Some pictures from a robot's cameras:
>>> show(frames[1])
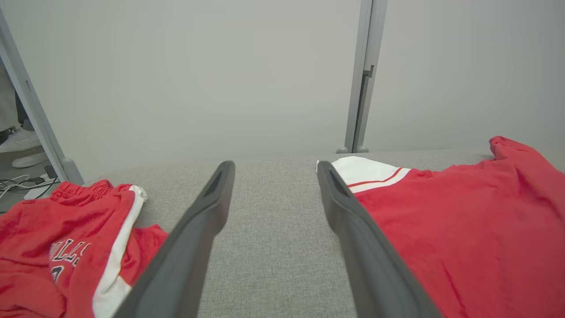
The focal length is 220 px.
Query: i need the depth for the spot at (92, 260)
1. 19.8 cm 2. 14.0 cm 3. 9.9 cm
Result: 1.
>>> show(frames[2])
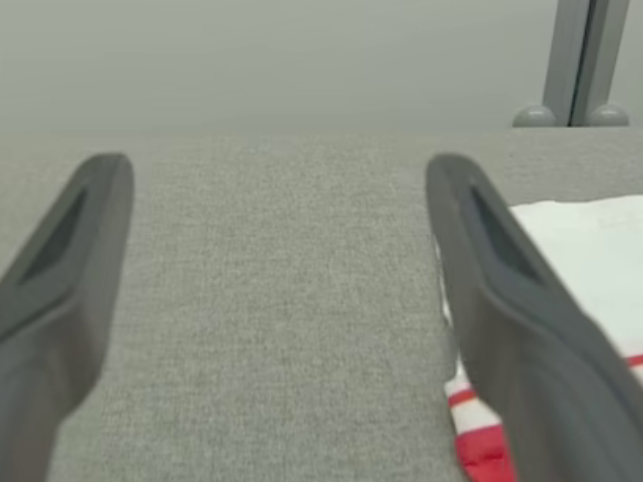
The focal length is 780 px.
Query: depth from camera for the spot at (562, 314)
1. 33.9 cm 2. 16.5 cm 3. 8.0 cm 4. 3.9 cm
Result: 3.
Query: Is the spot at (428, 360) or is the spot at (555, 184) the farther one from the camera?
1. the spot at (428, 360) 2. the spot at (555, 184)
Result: 2.
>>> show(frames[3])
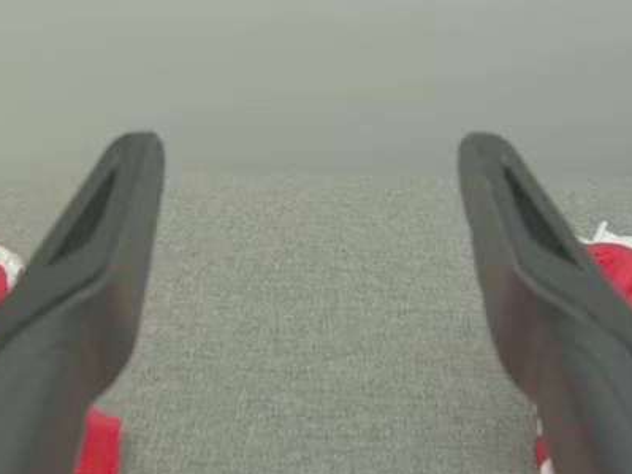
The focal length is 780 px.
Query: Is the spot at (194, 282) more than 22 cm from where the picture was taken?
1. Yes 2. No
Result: 1.
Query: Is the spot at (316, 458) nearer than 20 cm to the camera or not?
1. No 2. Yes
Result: 1.
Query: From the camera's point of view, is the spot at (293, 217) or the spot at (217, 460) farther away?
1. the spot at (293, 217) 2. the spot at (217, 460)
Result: 1.
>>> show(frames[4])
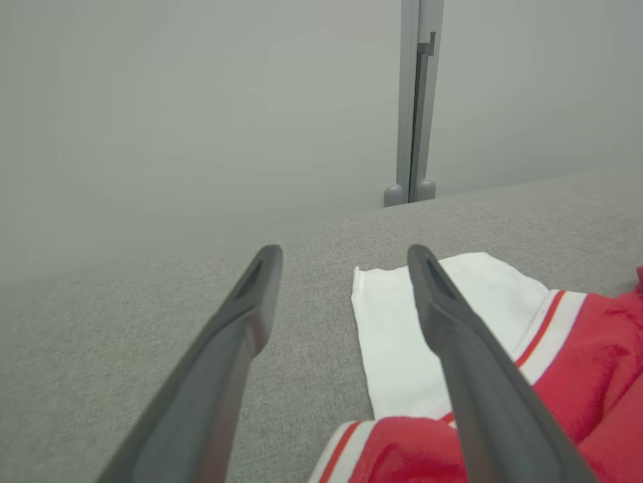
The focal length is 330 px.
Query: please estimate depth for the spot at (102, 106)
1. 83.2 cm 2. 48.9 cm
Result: 2.
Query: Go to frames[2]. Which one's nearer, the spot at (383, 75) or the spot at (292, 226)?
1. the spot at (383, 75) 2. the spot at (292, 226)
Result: 2.
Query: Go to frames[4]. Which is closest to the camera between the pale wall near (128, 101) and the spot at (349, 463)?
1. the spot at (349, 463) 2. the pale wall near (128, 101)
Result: 1.
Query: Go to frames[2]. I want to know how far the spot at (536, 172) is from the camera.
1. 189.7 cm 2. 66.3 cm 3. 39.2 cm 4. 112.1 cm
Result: 3.
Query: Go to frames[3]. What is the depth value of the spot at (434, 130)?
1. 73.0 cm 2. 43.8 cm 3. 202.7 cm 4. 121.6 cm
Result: 1.
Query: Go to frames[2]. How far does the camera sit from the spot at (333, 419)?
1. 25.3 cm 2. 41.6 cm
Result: 1.
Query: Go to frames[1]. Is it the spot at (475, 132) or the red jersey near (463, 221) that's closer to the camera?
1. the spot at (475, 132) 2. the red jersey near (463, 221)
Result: 2.
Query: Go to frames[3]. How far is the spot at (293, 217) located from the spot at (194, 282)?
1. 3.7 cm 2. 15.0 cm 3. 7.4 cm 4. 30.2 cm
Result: 3.
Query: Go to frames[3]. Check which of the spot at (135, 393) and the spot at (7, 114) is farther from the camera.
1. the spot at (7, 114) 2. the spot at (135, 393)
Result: 1.
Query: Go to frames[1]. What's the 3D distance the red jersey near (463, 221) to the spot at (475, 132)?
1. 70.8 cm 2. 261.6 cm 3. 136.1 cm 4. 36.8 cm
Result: 1.
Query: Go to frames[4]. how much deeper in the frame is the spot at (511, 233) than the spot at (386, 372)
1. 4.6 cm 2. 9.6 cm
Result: 2.
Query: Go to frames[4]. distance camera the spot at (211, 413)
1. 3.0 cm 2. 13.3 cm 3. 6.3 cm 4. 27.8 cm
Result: 3.
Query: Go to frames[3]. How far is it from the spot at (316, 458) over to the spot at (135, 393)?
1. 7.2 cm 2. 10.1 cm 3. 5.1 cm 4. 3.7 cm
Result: 1.
